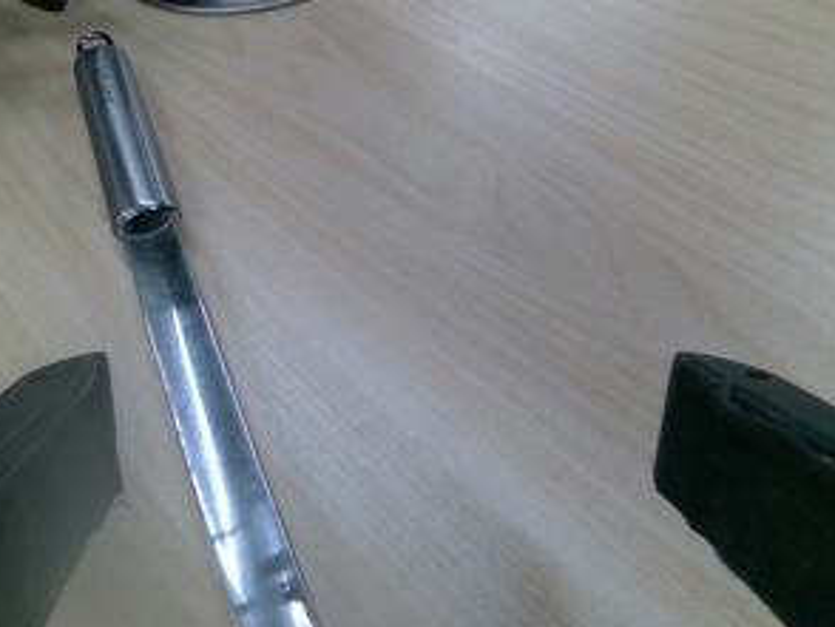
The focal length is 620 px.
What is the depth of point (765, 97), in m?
0.210
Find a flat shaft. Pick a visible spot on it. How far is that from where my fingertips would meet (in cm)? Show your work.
Where the fingertips would meet: at (377, 376), depth ~ 11.2 cm
Flat shaft: at (200, 412), depth ~ 16.5 cm
Ahead = object depth - fingertip depth = 16.5 - 11.2 = 5.3 cm
Right of the fingertips ~ -4.3 cm
Down from the fingertips ~ 1.3 cm
Distance = sqrt(ahead**2 + right**2 + down**2) = sqrt(5.3**2 + (-4.3)**2 + 1.3**2) = 6.9 cm
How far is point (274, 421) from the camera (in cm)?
16.4
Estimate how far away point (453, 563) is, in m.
0.142
